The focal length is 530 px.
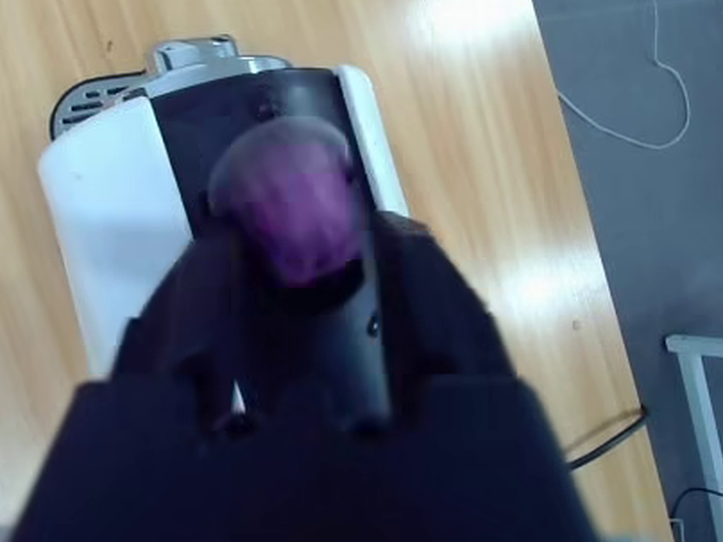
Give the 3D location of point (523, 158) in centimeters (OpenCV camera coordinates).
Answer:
(13.6, -9.6, 46.6)

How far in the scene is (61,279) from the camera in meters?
0.289

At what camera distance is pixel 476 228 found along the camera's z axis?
43.7cm

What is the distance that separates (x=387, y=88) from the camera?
1.320ft

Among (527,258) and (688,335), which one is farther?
(688,335)

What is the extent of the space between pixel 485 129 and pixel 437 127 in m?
0.048

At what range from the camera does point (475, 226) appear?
1.432ft

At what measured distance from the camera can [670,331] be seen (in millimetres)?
1814

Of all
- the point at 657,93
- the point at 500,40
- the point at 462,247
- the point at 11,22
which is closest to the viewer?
the point at 11,22

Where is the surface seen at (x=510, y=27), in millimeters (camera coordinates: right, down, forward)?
(127, -209, 467)

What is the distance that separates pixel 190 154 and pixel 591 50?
1853 mm

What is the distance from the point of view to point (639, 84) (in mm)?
1793

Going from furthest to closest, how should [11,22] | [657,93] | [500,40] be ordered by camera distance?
1. [657,93]
2. [500,40]
3. [11,22]

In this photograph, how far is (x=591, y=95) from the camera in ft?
5.531

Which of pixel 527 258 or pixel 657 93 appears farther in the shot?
pixel 657 93

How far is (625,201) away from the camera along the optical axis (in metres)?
1.737

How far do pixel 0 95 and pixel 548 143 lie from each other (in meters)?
0.419

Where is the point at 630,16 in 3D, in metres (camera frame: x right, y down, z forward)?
(0.866, -0.824, 1.792)

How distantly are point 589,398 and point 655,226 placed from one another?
1.529 m

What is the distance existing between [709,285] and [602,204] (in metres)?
0.562

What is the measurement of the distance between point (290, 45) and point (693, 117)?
1.988 m

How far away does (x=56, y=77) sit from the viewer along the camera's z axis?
0.291 m

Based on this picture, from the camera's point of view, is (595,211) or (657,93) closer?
(595,211)
